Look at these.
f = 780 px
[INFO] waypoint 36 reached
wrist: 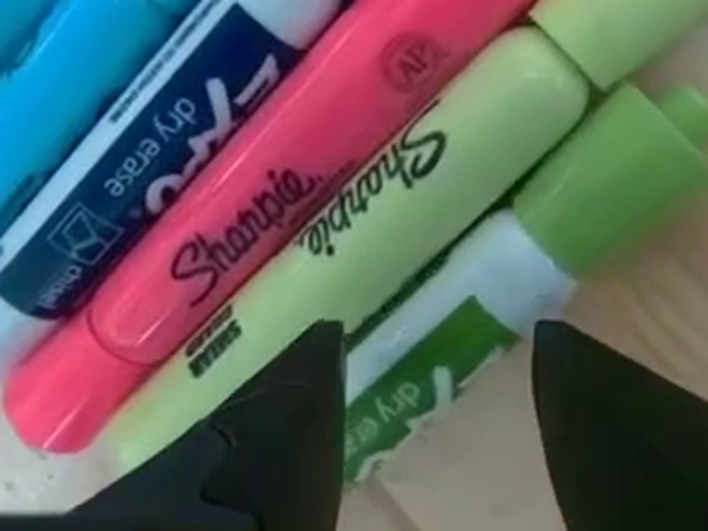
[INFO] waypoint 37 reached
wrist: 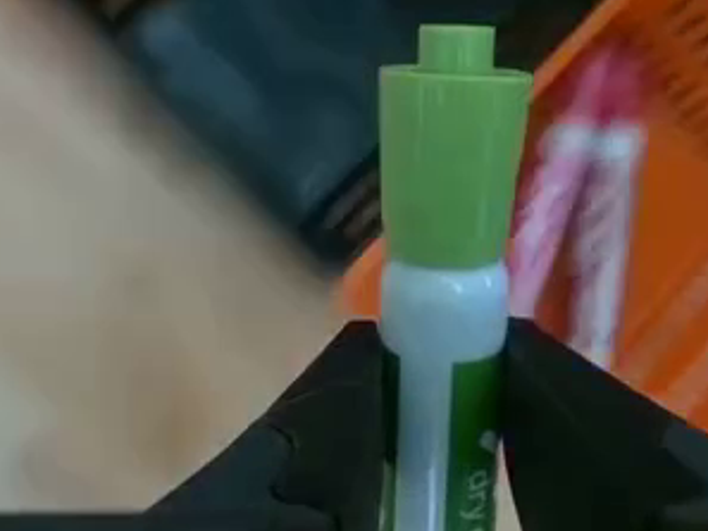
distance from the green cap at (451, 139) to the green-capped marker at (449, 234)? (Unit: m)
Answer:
roughly 0.011 m
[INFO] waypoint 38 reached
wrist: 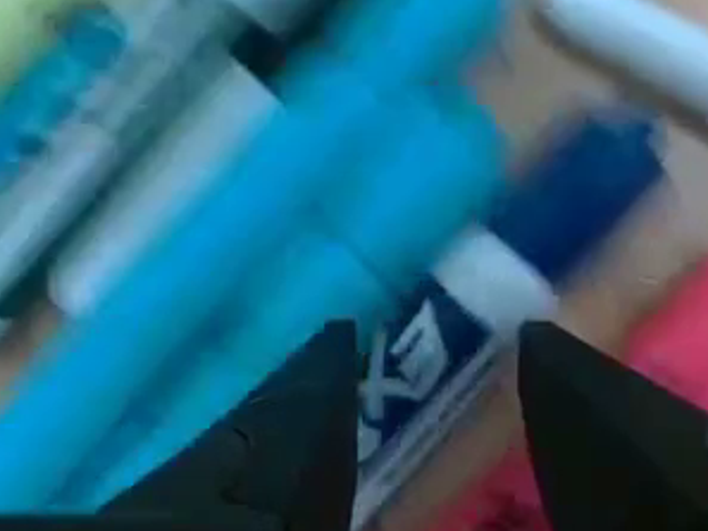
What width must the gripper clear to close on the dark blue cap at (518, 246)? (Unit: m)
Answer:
roughly 0.015 m
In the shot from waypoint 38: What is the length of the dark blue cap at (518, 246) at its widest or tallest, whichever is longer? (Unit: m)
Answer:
roughly 0.029 m
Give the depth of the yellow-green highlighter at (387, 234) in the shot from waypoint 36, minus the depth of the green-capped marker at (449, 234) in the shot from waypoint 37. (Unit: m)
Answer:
0.020 m
